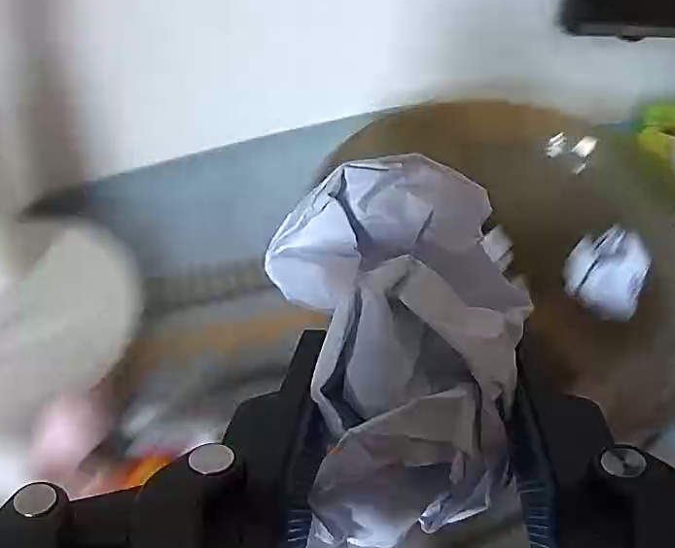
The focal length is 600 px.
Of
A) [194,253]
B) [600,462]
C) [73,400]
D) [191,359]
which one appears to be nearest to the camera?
[600,462]

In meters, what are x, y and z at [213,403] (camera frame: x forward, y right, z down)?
(0.273, -0.059, 0.061)

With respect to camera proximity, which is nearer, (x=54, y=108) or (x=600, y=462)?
(x=600, y=462)

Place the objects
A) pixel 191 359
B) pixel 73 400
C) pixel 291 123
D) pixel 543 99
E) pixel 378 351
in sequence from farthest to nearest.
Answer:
pixel 543 99, pixel 291 123, pixel 191 359, pixel 73 400, pixel 378 351

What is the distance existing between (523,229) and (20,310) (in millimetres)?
323

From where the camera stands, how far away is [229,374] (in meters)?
0.32

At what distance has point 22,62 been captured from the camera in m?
0.31

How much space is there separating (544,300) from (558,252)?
0.149 feet

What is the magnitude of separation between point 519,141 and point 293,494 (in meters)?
0.37

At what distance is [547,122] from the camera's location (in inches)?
15.90

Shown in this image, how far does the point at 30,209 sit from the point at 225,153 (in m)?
0.15

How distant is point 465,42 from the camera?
418mm

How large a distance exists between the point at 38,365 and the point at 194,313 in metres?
0.10

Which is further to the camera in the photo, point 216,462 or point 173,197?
point 173,197

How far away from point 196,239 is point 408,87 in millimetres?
193

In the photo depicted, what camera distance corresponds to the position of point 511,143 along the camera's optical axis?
406 mm

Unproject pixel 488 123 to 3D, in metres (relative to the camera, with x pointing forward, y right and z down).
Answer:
(0.403, 0.106, -0.105)

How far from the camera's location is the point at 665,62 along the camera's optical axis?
50.1 centimetres

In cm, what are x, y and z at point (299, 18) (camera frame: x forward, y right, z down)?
(36.2, -2.8, -16.3)

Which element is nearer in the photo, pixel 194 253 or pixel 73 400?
pixel 73 400

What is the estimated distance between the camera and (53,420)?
9.36 inches

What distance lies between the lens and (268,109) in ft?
1.33

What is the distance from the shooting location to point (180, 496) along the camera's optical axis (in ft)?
0.24
